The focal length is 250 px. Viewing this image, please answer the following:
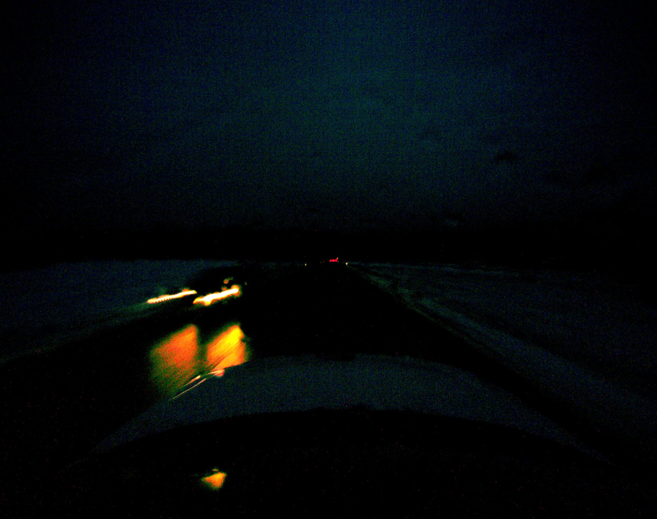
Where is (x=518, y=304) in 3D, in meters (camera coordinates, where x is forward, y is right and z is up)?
(12.12, 9.31, -2.19)

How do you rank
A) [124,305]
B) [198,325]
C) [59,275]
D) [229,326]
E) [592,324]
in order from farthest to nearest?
[59,275] > [124,305] > [592,324] > [198,325] > [229,326]

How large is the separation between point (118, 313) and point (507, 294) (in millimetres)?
20902

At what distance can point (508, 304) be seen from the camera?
1231cm

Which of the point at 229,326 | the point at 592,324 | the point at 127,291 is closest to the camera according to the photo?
the point at 229,326

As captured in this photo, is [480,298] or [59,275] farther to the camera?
[59,275]

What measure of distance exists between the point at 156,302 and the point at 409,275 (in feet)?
99.9

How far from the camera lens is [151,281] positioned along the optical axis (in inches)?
637

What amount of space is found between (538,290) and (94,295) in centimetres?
2972

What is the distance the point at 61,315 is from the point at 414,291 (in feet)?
47.9

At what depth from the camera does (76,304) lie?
9.57 m

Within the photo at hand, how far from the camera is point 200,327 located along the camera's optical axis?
306 inches

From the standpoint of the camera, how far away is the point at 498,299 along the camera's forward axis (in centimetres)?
1365

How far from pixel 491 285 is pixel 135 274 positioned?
32.9 metres

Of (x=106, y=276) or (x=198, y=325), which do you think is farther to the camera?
(x=106, y=276)

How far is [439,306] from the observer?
896 cm

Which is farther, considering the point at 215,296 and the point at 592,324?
the point at 592,324

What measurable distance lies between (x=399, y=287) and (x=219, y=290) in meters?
9.83

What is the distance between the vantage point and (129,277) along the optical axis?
19.9m

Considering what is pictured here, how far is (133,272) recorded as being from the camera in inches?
1015

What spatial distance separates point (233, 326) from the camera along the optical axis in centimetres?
610

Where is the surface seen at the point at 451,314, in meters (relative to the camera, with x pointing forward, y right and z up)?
(7.43, 3.70, -1.63)

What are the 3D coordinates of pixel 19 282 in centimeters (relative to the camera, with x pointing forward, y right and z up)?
(1515, -1838, -135)
